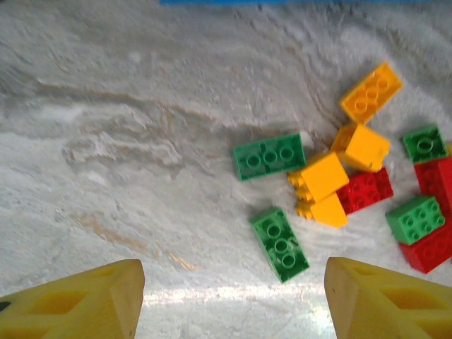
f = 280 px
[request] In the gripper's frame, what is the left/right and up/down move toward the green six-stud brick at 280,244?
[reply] It's 46 mm right and 106 mm down in the gripper's frame.
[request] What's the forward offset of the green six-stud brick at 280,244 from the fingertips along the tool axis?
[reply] About 140 mm, forward only.
